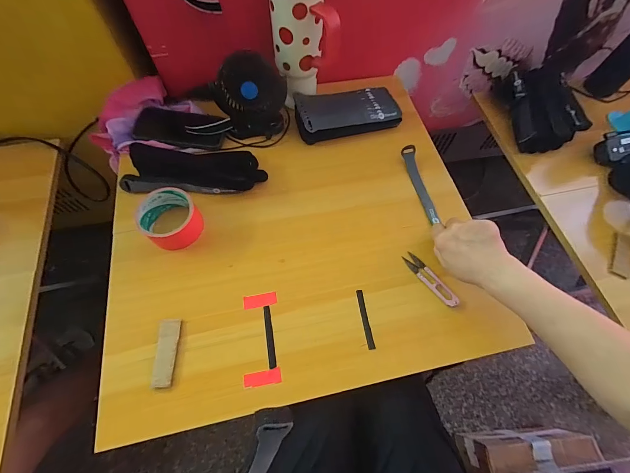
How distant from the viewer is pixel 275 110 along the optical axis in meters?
0.56

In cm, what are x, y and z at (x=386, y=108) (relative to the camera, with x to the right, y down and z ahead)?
(14.1, -25.5, 57.8)

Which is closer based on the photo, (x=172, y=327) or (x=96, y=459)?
(x=172, y=327)

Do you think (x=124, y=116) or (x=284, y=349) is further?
(x=124, y=116)

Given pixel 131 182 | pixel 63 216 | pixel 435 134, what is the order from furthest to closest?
pixel 435 134, pixel 63 216, pixel 131 182

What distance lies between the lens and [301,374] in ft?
1.29

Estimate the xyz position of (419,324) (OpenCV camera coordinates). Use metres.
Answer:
(0.154, 0.129, 0.427)

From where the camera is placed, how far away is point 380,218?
51.9 centimetres

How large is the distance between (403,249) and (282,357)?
25.3cm

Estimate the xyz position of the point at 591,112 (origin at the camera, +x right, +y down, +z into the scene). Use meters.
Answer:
(0.686, -0.308, 0.721)

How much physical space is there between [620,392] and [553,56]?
30.15 inches

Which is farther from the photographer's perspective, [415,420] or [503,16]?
[503,16]

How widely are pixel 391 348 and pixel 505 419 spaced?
0.76m

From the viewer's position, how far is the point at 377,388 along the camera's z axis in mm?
419

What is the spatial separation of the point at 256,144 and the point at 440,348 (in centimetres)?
46.7

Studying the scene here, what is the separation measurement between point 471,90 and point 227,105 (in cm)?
62.2

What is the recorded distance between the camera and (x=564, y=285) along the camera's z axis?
102.8 centimetres

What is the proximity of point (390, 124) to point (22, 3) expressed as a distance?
2.320ft

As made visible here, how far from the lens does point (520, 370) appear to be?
3.070ft

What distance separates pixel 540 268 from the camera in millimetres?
1097

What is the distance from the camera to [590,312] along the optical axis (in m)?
0.32

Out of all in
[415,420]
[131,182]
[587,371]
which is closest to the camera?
[587,371]

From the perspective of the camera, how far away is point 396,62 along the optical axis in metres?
0.64
